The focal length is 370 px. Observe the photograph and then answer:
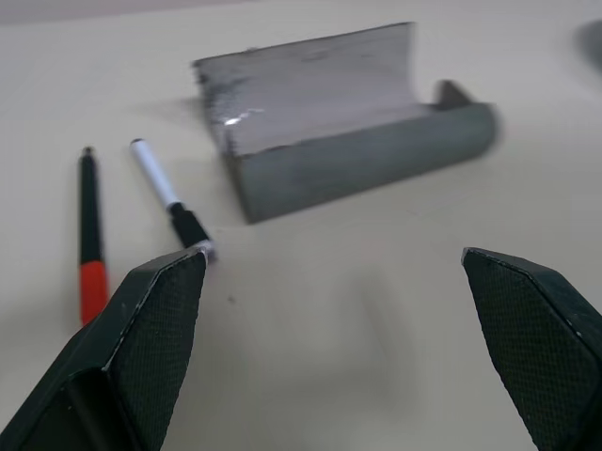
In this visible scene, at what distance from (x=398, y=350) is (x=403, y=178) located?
0.349 feet

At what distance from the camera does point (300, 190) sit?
188 millimetres

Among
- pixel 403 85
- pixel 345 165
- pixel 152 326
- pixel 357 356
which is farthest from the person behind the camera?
pixel 403 85

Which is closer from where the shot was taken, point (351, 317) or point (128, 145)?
point (351, 317)

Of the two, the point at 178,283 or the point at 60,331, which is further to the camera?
the point at 60,331

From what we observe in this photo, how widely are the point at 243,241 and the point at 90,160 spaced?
0.109 metres

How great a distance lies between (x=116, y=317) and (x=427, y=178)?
19.3cm

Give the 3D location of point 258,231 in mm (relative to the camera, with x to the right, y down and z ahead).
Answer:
(-22, 2, 190)

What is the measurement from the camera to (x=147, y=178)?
21.5cm

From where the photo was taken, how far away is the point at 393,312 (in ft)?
0.508

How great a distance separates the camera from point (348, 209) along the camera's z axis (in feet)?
0.661

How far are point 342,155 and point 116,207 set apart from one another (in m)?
0.125

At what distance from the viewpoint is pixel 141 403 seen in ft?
0.209

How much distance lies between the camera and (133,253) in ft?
0.592

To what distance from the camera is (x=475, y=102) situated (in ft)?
0.692

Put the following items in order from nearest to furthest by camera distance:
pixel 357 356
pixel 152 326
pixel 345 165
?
pixel 152 326 → pixel 357 356 → pixel 345 165

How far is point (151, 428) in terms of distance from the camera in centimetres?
6.6

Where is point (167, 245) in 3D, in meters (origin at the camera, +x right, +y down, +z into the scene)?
(-0.066, 0.009, 0.183)

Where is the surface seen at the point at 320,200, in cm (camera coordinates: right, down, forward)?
(1.0, -1.5, 19.7)

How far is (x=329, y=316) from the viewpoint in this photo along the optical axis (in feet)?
0.510

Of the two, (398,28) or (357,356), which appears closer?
(357,356)

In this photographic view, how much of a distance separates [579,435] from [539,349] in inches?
0.57

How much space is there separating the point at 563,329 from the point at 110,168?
231 millimetres
